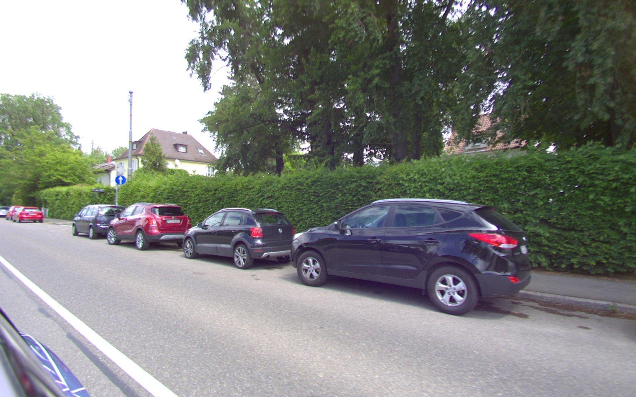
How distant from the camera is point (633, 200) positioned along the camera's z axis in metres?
6.23

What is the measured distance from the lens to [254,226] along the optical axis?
317 inches

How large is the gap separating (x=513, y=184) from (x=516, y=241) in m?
3.45

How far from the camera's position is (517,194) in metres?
7.44

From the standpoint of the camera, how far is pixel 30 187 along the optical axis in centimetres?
4482

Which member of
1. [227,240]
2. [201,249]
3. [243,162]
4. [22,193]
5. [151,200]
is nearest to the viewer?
[227,240]

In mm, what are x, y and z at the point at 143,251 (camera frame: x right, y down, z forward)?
(-5942, 1864, 11615)

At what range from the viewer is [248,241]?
26.1 feet

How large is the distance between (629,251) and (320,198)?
7921mm

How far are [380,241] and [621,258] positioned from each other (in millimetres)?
4967

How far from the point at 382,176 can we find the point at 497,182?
3158mm

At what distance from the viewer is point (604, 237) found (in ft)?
21.4

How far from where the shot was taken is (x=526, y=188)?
7345mm

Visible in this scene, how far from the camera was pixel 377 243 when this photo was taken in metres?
5.44

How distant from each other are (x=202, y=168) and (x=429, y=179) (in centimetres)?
4227

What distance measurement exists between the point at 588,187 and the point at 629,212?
0.77m

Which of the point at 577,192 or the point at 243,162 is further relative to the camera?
the point at 243,162

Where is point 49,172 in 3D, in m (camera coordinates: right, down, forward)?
(-34.38, -3.17, 43.18)

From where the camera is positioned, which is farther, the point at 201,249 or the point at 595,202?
the point at 201,249

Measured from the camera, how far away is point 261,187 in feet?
43.3

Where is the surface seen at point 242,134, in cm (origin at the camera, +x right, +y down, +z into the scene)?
(-440, -383, 2074)

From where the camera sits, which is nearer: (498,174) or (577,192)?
(577,192)

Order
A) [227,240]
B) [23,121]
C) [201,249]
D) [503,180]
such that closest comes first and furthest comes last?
[503,180] < [227,240] < [201,249] < [23,121]
